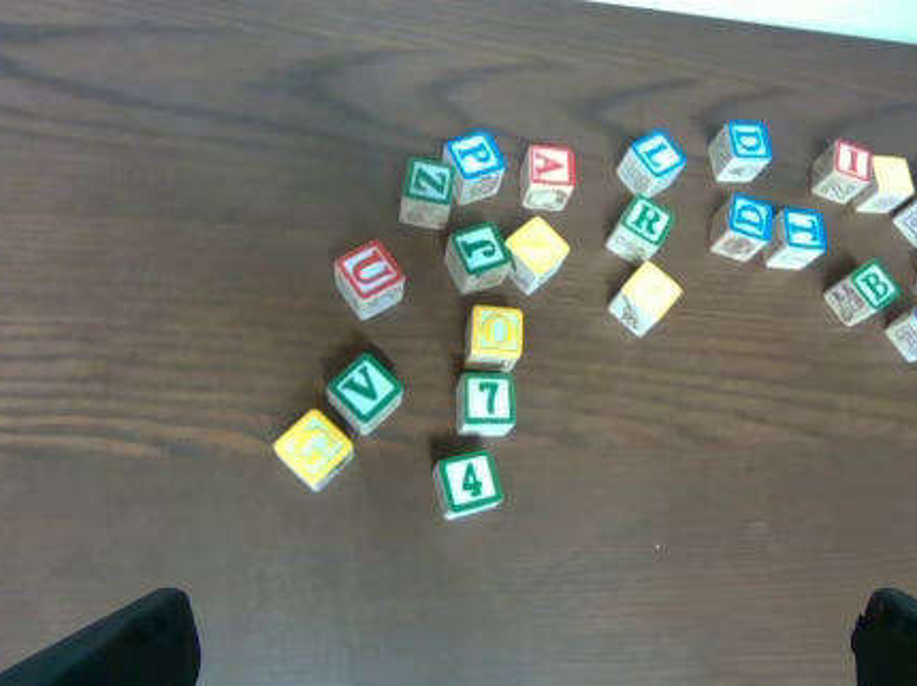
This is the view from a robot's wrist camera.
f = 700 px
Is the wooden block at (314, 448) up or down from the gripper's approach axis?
Down.
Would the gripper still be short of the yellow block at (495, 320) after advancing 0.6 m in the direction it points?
Nope.
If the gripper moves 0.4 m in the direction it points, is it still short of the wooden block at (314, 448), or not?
Nope.
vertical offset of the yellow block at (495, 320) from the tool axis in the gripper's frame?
Down: 0.073 m.
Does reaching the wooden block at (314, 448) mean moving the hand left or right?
Left.
